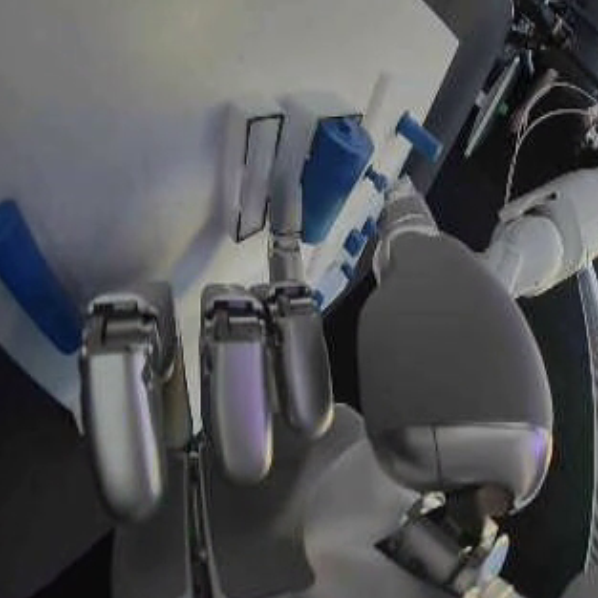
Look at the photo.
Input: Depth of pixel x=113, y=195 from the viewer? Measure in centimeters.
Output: 7.6 centimeters.
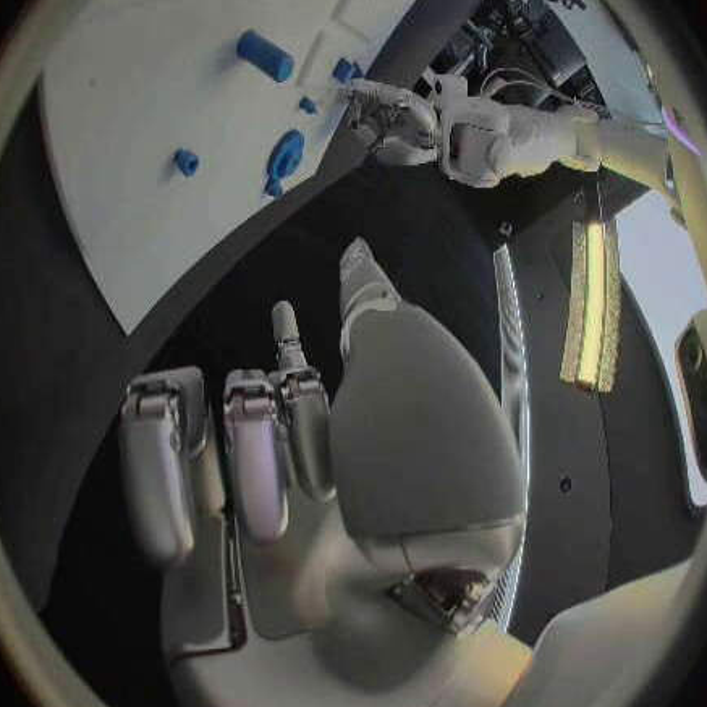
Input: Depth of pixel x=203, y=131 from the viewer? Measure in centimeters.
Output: 10.1 centimeters.
